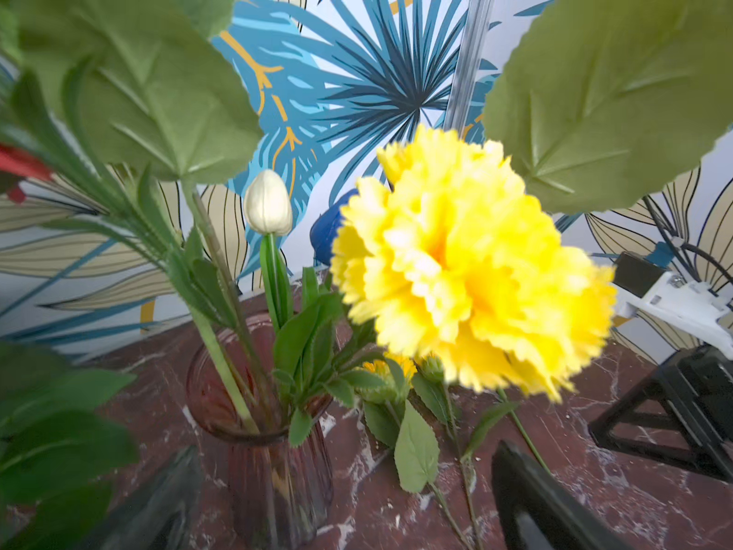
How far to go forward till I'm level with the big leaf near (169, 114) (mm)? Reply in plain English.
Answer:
The big leaf near (169, 114) lies ahead of the gripper tips, along the gripper axis, by 70mm.
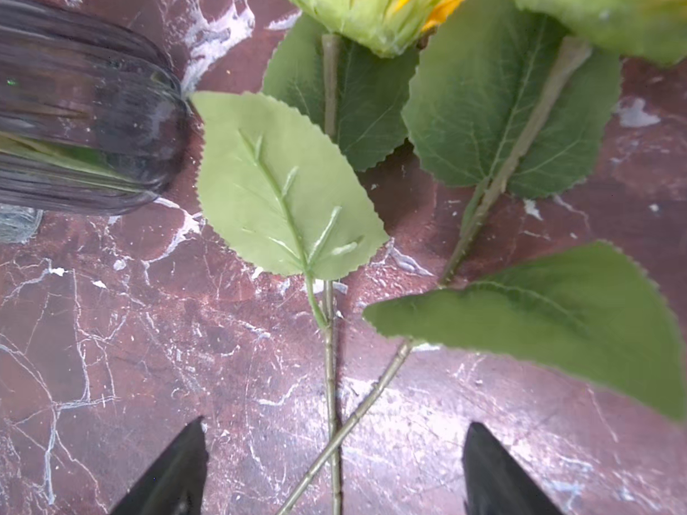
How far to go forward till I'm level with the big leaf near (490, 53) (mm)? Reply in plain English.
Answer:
The big leaf near (490, 53) lies ahead of the gripper tips, along the gripper axis, by 81mm.
